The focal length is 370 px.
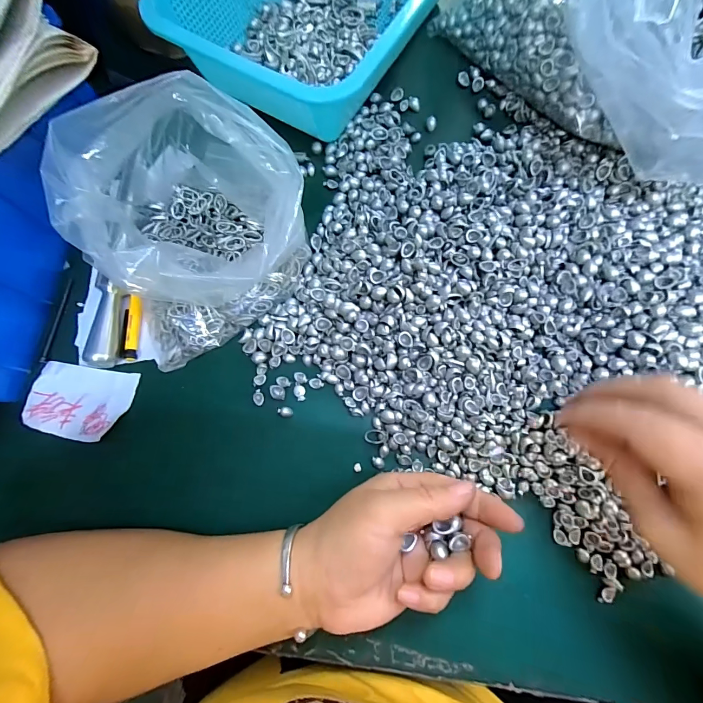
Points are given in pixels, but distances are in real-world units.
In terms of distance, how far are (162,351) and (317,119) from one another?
221mm

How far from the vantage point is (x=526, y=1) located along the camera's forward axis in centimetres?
29.6

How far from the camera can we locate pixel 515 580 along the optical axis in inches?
9.66

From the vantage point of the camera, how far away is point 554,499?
25.1 cm

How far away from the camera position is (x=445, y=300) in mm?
279

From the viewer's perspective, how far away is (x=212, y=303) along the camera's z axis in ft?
0.896

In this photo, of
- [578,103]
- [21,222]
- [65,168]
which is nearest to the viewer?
[65,168]

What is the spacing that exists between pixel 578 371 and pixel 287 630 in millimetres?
252

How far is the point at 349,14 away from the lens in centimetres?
35.2

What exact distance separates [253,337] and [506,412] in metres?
0.195

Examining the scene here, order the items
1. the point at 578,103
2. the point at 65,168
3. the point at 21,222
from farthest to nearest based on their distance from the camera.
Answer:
1. the point at 578,103
2. the point at 21,222
3. the point at 65,168

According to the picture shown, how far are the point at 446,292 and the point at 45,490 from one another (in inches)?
12.29

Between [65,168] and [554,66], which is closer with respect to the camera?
[65,168]

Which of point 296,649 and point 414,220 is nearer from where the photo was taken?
point 296,649

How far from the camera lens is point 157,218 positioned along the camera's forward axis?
0.282m

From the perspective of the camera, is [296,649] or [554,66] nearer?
[296,649]

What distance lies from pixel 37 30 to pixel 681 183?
0.451 m

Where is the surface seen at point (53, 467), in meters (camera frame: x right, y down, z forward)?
(-0.204, 0.079, 0.253)

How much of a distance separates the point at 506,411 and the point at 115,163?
12.73 inches

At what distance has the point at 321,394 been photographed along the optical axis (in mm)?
277

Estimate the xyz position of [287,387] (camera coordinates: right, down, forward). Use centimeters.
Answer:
(-4.8, 2.7, 27.7)

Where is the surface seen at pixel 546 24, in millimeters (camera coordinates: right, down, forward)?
(154, -258, 292)

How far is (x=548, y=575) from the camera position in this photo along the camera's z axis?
244mm
